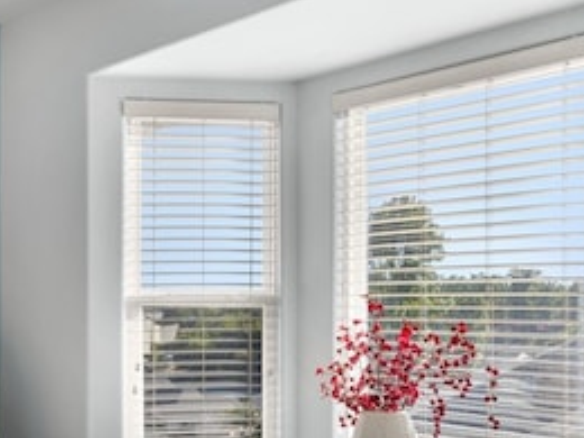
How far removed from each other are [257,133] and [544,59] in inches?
44.2

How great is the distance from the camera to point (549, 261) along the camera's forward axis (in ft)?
7.00

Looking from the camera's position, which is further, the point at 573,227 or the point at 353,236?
the point at 353,236

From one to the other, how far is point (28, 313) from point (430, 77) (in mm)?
1880

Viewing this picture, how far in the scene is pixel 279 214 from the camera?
2.74 metres

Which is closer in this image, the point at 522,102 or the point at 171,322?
the point at 522,102

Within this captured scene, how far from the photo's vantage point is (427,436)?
230 cm

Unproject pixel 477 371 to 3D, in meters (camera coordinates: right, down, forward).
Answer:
(0.62, 0.52, 2.22)

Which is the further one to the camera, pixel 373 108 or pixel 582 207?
pixel 373 108

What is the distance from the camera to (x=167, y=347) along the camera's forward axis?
2644mm

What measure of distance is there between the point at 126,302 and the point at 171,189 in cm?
49

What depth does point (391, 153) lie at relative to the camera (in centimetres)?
253

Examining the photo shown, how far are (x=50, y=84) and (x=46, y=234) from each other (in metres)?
0.63

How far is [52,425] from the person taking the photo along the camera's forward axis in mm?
2624

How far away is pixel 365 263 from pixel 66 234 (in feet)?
3.97

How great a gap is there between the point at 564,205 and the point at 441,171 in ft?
1.44

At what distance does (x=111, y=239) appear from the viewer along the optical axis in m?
2.63

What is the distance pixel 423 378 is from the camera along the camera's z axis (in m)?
2.08

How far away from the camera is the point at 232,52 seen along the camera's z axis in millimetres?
2509

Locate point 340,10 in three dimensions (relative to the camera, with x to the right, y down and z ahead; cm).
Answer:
(14, -64, 219)

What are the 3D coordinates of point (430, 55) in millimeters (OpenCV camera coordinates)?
(478, -558, 2453)
